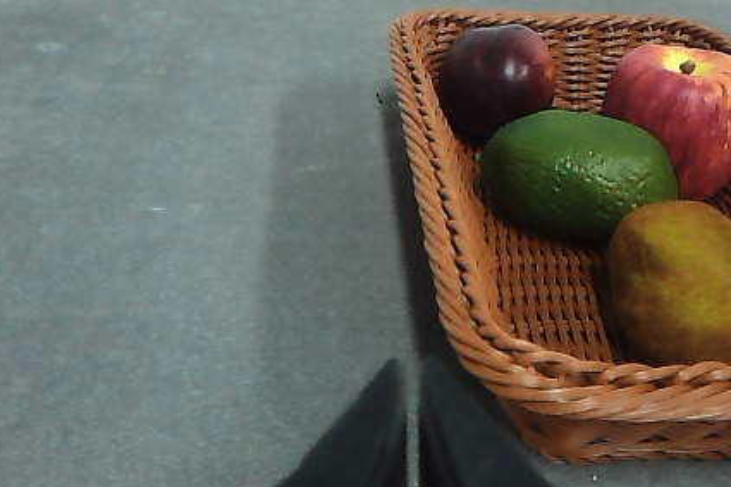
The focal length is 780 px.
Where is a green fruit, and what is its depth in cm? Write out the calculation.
Position in the image: (563, 174)
Edges: (481, 163), (677, 189)
Span in the image = sqrt((677 - 481)**2 + (189 - 163)**2) = 198 px
Actual span ~ 8.5 cm
Distance from the camera = focal length * actual span / span in the image = 780 * 8.5 / 198 = 33.5 cm
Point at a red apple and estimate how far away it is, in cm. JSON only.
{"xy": [694, 97], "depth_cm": 34.8}
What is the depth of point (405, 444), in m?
0.109
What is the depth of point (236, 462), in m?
0.252
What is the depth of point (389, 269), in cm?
34.4
